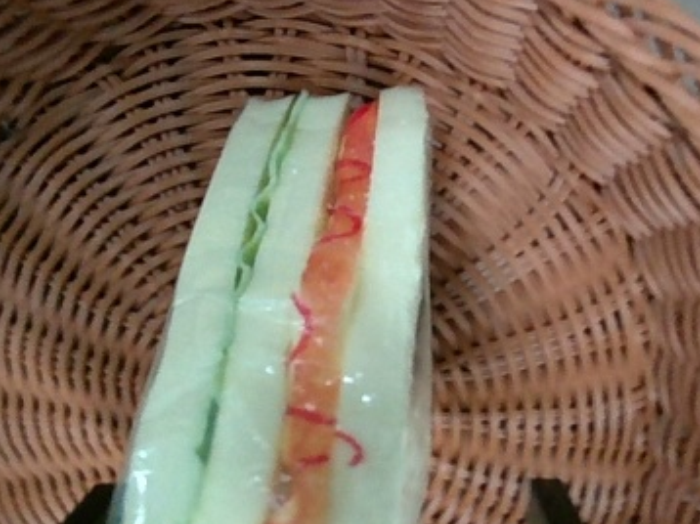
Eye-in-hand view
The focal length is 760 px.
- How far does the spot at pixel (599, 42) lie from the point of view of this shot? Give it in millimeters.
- 151 mm
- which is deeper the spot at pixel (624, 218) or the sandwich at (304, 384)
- The spot at pixel (624, 218)
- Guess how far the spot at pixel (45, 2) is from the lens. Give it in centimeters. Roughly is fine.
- 19 cm
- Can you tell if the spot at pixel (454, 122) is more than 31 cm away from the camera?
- No
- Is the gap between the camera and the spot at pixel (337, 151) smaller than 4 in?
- No
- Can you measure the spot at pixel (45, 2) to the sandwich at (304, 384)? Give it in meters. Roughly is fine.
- 0.12 m
